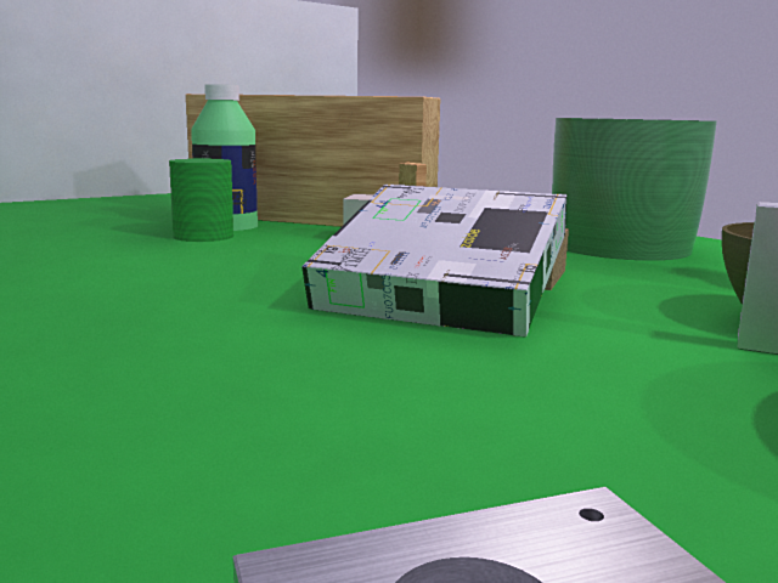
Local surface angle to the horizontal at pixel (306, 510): 0 deg
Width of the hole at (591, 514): 0.5 centimeters
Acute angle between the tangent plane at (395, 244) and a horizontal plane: 16 deg
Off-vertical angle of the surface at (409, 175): 0 deg
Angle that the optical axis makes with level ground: 14 deg
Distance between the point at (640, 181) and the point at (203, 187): 34.3 centimeters
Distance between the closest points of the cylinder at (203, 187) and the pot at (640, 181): 27.2 centimeters
